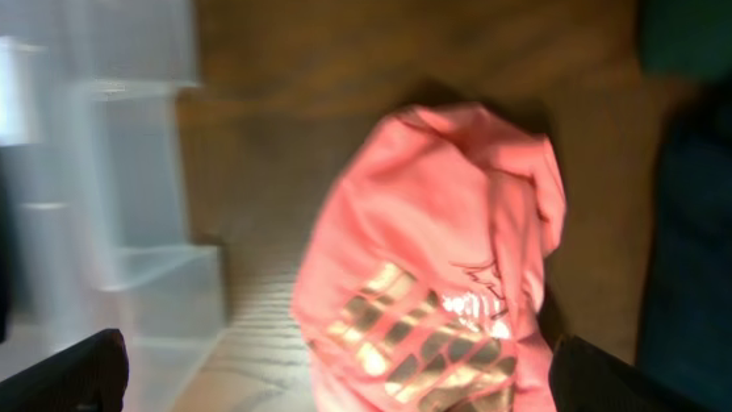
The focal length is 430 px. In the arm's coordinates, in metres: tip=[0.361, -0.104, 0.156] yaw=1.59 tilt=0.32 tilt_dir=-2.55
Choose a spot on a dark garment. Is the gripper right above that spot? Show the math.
Dark garment: pixel (701, 349)
Spot straight below the gripper: (385, 240)
Offset right in the image ≈ 0.156 m
Offset up in the image ≈ -0.051 m
Image right, in the arm's axes = (cos(yaw), sin(yaw)) = (cos(1.59), sin(1.59)) = (-0.019, 1.000)
Image up, in the arm's axes = (-sin(yaw), cos(yaw)) = (-1.000, -0.019)
Move = offset right * image right + offset up * image up = 0.156 * (-0.019, 1.000) + (-0.051) * (-1.000, -0.019) = (0.048, 0.157) m
Target = tip + move = (0.361, -0.104) + (0.048, 0.157) = (0.409, 0.053) m
Length of the move = sqrt(0.048^2 + 0.157^2) = 0.164 m
Lined up (within 0.02 m)? 0.164 >= 0.02, so no
